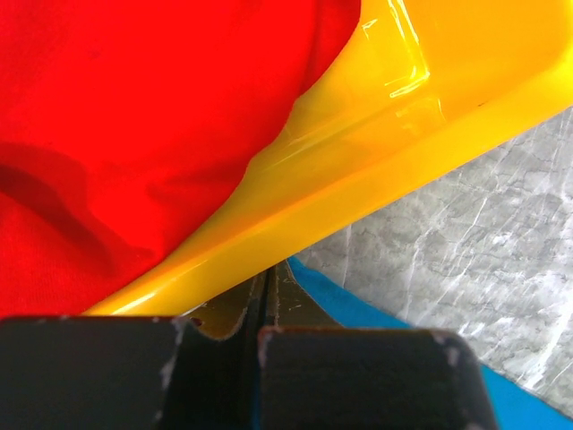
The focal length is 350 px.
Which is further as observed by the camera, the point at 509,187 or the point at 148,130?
the point at 509,187

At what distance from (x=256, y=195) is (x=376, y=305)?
0.083m

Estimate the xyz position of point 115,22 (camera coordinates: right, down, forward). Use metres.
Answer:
(-0.052, -0.059, 0.106)

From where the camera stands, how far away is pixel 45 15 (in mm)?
104

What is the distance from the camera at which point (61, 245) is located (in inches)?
3.63

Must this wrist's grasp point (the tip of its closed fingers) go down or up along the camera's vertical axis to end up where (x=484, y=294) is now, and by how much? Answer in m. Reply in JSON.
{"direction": "down", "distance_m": 0.020}

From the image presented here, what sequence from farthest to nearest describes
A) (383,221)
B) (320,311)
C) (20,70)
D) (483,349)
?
(483,349) → (383,221) → (20,70) → (320,311)

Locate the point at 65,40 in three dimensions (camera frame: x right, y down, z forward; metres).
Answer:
(-0.068, -0.054, 0.107)

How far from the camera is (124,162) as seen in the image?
107 mm

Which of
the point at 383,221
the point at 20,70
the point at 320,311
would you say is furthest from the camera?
the point at 383,221

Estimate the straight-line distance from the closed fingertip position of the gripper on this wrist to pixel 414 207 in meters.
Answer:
0.068

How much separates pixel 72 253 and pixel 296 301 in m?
0.061

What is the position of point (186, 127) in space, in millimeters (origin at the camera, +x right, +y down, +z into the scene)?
(-30, -28, 108)

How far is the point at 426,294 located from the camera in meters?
0.168

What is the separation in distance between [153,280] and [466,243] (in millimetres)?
140

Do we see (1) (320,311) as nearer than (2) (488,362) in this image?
Yes

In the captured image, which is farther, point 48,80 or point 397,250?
point 397,250

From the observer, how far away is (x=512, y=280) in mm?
171

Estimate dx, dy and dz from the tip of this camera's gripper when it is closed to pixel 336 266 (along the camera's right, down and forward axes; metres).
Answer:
(0.029, 0.005, 0.010)

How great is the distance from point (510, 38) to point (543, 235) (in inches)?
4.21

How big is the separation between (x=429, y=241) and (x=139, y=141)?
129mm

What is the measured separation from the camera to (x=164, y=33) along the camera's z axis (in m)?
0.106

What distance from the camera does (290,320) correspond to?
0.256ft

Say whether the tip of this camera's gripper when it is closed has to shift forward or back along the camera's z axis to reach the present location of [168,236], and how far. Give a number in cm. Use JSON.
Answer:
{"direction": "back", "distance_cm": 5.0}

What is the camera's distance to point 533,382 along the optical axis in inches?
7.37

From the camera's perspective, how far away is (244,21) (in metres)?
0.105

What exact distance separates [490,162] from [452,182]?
0.063 feet
